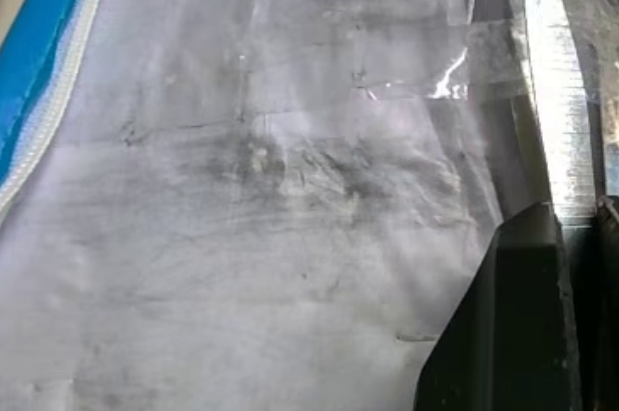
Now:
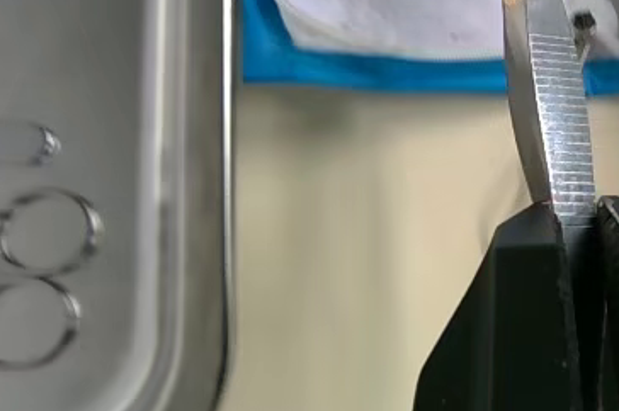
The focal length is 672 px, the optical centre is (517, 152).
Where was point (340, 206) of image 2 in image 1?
out of view
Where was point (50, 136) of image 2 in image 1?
out of view
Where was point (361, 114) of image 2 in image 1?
out of view
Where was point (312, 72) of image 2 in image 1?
out of view
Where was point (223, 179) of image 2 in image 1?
out of view
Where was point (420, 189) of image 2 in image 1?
out of view
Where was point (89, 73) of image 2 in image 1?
out of view
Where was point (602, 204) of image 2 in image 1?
on the gripper
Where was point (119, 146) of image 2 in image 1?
out of view
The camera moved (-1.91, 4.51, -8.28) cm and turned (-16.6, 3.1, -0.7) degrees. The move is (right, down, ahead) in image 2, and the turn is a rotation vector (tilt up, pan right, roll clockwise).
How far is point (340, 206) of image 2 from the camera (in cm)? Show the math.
In image 1: out of view, so can't triangulate
Estimated depth ≈ 16.6 cm
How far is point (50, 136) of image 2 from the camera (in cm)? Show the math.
In image 1: out of view, so can't triangulate
Estimated depth ≈ 16.4 cm
